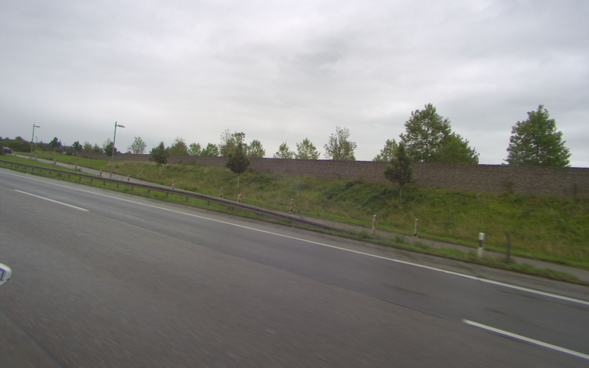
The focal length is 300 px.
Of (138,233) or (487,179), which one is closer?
(138,233)

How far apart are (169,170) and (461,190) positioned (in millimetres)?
44583

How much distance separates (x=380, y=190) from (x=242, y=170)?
57.4ft

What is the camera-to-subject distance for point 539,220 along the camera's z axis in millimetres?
19606

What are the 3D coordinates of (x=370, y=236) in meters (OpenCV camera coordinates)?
(3.12, 1.78, 12.58)

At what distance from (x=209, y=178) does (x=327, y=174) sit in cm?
1819

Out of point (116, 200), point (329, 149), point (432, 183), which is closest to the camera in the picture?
point (116, 200)

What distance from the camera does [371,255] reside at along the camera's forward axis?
354 inches

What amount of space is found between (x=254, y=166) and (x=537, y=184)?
101ft

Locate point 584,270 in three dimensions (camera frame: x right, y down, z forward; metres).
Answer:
(12.31, 3.21, 12.90)

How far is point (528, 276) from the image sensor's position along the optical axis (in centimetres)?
915

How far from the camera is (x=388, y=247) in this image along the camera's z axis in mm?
11513

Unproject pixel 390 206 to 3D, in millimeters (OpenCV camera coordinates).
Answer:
(7979, 1187, 25392)

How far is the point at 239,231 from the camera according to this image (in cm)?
1008

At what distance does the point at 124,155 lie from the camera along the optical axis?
2934 inches

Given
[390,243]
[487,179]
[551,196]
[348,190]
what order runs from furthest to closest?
1. [348,190]
2. [487,179]
3. [551,196]
4. [390,243]

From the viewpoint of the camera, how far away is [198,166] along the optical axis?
5126 cm

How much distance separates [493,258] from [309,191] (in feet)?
74.2

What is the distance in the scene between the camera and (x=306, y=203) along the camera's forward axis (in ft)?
93.0

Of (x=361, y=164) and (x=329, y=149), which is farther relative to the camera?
(x=329, y=149)

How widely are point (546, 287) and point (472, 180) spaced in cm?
1837

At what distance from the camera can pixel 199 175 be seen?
4490cm

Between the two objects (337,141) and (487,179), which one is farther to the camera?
(337,141)
